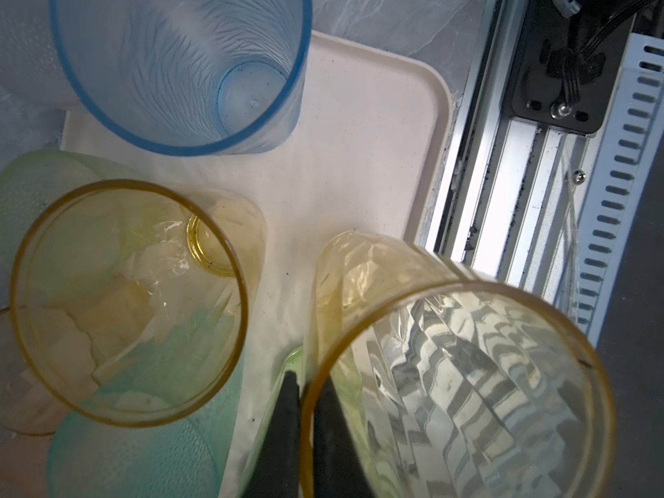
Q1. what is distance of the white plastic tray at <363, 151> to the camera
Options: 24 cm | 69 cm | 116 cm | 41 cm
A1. 24 cm

